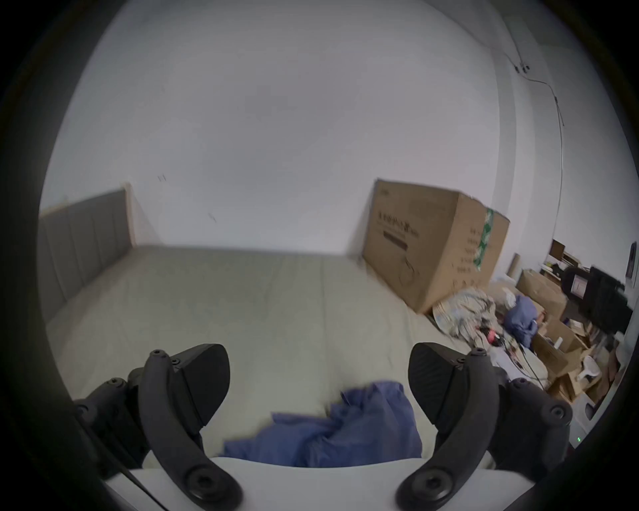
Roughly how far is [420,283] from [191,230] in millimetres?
1194

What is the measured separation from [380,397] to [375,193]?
103.1 cm

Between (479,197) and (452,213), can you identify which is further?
(479,197)

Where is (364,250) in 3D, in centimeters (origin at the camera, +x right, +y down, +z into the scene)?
(28.5, -3.6, 118.5)

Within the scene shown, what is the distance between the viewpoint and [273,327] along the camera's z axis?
1.713 ft

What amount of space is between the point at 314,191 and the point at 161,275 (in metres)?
0.882

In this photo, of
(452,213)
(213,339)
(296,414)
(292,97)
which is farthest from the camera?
(292,97)

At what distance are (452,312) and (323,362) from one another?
53.9 centimetres

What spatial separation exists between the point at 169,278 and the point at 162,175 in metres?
0.613

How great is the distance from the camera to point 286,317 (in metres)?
0.577

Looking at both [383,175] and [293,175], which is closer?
[293,175]

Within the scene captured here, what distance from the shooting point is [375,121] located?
0.896m

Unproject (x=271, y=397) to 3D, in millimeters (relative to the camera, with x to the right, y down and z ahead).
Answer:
(-104, 299, 319)

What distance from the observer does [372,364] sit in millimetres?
440

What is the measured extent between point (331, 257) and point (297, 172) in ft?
1.750

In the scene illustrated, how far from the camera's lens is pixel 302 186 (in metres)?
0.977

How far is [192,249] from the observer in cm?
92.6

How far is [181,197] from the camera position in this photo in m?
0.832

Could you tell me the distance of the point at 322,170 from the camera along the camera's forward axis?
0.966 meters

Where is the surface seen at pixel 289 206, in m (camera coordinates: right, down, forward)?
(-0.167, -0.276, 1.004)

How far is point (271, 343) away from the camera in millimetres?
465

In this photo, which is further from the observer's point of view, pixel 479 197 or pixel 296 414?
pixel 479 197

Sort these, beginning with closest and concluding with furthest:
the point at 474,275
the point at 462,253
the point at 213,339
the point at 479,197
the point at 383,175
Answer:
the point at 213,339, the point at 462,253, the point at 474,275, the point at 383,175, the point at 479,197
